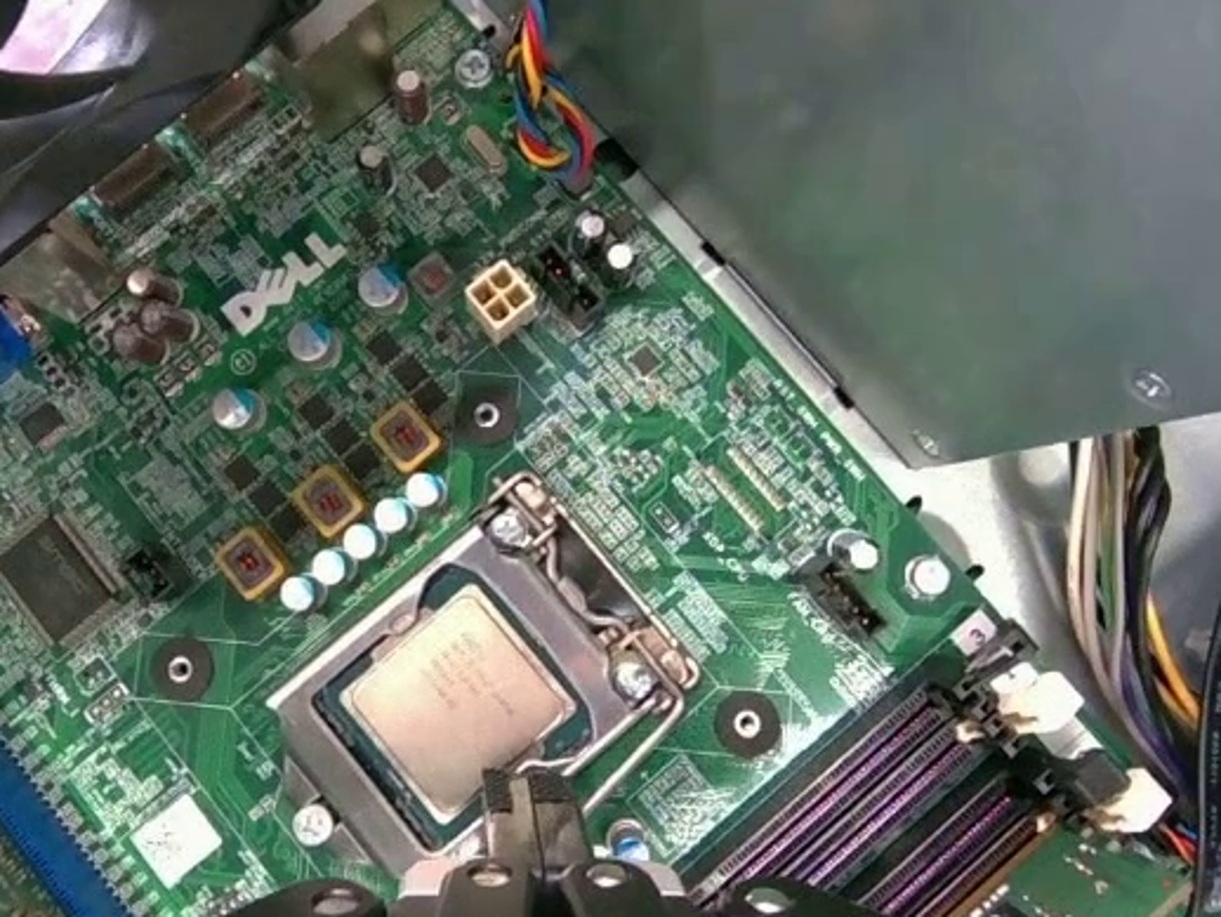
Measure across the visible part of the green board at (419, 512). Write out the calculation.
True span ~ 15.7 cm
Endpoints: (75, 821), (689, 270)
Span in the image = sqrt((689 - 75)**2 + (821 - 270)**2) = 825 px
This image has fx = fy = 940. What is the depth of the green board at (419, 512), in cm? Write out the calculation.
Distance = focal length * true span / span in the image = 940 * 15.7 / 825 = 17.9 cm
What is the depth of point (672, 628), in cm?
17.6
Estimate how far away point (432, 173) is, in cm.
18.6
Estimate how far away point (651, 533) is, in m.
0.178
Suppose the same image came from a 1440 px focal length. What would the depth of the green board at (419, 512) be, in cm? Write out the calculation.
Distance = focal length * true span / span in the image = 1440 * 15.7 / 825 = 27.4 cm
